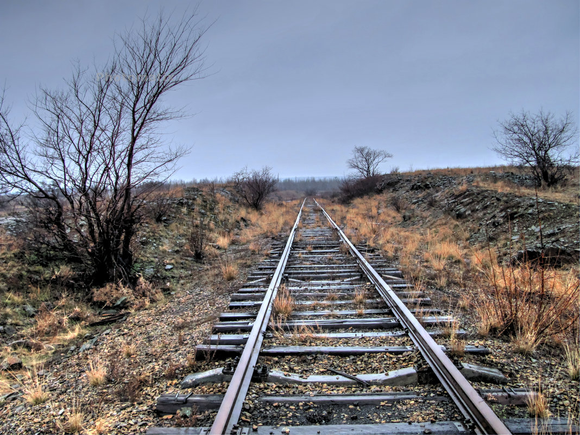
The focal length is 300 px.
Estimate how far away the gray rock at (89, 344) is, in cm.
377.1
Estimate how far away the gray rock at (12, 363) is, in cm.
341.0
